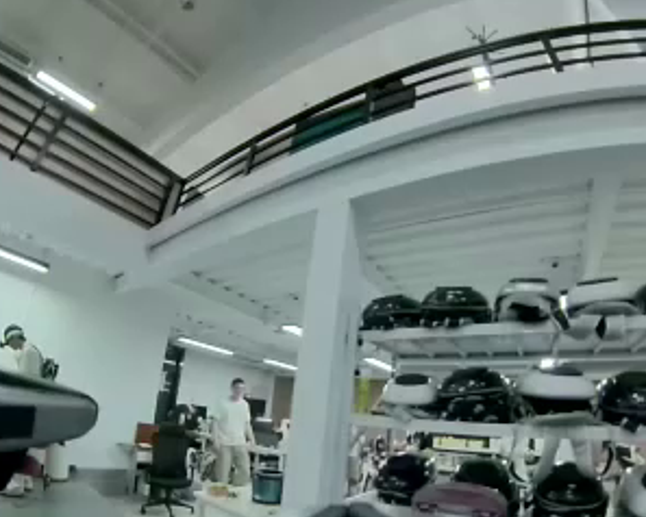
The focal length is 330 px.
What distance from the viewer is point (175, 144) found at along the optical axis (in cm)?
496.0

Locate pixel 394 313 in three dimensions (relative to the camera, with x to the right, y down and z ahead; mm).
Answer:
(343, 259, 1533)

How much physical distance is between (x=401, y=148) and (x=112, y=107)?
588.7 centimetres

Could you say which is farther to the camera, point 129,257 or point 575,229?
point 129,257

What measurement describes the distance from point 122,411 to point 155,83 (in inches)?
196.56

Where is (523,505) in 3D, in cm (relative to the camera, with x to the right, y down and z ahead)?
(91.0, 107.6, 104.7)

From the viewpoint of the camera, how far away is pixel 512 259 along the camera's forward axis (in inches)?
102.15

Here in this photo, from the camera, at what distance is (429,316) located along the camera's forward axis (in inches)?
55.05

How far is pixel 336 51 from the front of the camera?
351.6 centimetres

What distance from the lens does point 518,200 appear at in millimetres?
2020

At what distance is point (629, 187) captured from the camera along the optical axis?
163.8cm

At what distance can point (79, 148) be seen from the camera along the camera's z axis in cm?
317.0

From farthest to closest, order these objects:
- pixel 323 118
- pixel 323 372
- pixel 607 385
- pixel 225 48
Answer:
1. pixel 225 48
2. pixel 323 118
3. pixel 323 372
4. pixel 607 385

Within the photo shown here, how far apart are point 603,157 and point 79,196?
4.126 m

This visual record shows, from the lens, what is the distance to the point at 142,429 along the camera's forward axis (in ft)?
12.391

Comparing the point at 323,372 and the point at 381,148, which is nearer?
the point at 323,372

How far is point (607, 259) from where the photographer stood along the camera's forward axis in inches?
89.17

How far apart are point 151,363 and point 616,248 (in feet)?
17.979

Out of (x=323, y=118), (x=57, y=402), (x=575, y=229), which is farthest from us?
(x=323, y=118)

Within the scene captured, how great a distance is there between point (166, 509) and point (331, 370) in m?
3.592

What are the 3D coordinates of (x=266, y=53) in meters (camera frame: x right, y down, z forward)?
(-0.736, -2.649, 4.092)

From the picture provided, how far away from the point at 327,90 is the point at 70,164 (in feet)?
9.589

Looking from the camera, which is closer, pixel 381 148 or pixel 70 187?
pixel 381 148
